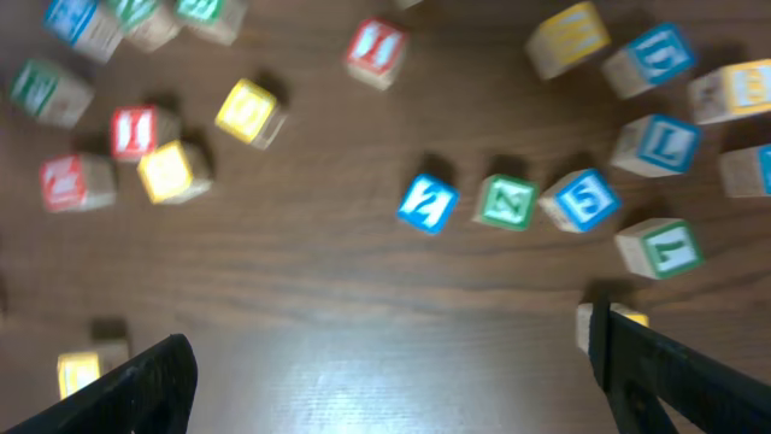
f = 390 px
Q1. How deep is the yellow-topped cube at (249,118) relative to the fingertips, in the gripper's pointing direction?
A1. Approx. 19.0 cm.

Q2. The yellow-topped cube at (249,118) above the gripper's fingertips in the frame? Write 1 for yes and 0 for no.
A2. 1.

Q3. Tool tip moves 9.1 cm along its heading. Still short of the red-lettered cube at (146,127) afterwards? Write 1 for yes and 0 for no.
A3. 1

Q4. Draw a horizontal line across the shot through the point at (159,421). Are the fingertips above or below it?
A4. Above.

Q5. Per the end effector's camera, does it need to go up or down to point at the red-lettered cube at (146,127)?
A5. Up.

